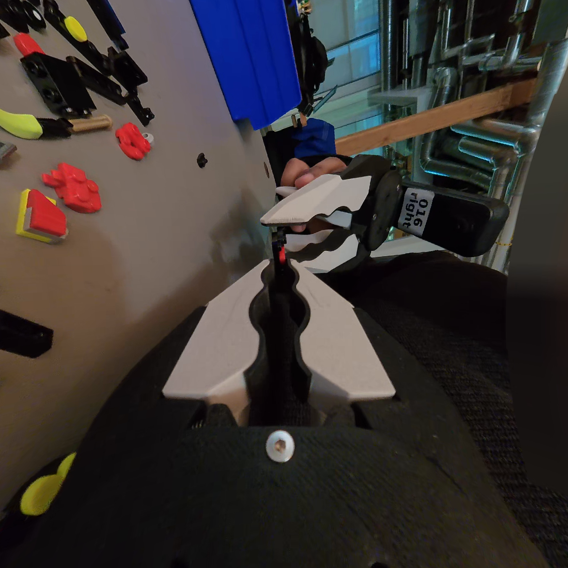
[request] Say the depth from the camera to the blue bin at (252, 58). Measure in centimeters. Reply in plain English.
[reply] Measured from the camera, the blue bin at (252, 58) is 29.7 centimeters away.
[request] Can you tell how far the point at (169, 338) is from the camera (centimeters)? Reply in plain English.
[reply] The range from the camera to the point at (169, 338) is 8.0 centimeters.
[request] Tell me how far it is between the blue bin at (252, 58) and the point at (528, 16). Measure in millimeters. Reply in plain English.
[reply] The distance from the blue bin at (252, 58) to the point at (528, 16) is 3263 millimeters.
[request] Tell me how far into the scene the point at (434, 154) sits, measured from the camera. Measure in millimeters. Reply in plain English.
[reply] From the viewpoint of this photo, the point at (434, 154) is 3471 millimeters away.
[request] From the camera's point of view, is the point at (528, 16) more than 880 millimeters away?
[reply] Yes
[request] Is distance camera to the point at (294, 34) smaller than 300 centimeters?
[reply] Yes
